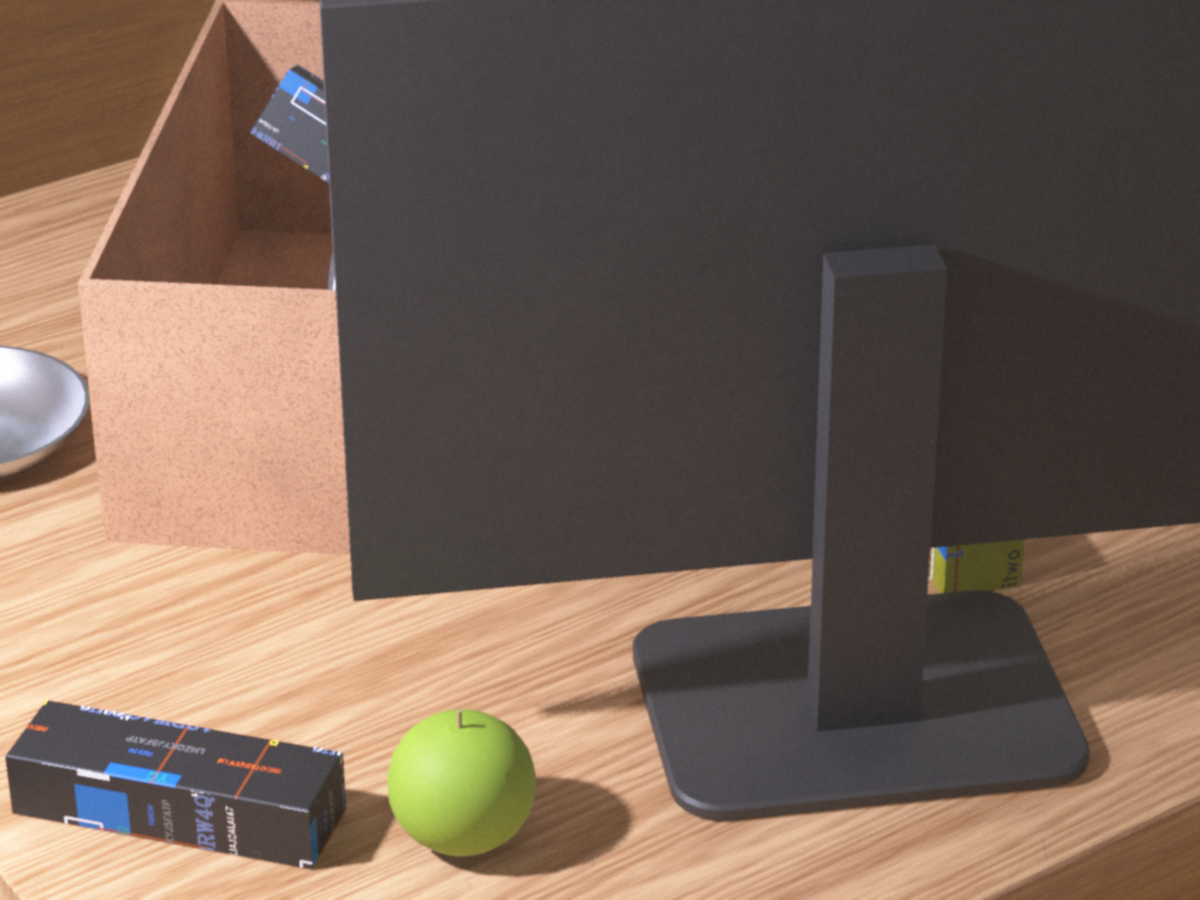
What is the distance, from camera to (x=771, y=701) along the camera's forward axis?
5.583 ft

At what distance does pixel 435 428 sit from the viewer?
157.6 cm

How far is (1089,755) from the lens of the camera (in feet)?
5.469

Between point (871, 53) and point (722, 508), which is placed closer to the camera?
point (871, 53)

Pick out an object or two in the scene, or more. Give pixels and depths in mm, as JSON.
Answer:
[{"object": "box", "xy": [177, 783], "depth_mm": 1599}]

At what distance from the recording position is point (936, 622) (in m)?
1.762

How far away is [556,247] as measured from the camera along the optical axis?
153.4cm

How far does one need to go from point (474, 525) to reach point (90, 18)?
2.993m

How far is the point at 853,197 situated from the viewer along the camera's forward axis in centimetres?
154.5

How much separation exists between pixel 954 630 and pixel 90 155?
254.2 cm

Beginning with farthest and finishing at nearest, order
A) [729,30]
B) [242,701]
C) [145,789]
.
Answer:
1. [242,701]
2. [145,789]
3. [729,30]

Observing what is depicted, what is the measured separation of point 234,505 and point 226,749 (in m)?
0.239

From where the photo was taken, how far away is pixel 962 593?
178.6cm

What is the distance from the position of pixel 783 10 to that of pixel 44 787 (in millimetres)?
539

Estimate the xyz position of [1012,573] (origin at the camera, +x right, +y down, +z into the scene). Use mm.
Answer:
(231, 69, 1802)

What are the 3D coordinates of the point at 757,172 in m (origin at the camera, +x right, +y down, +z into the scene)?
(0.075, -0.132, 1.530)

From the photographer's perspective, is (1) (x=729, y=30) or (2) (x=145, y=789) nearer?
(1) (x=729, y=30)

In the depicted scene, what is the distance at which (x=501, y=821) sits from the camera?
1580mm
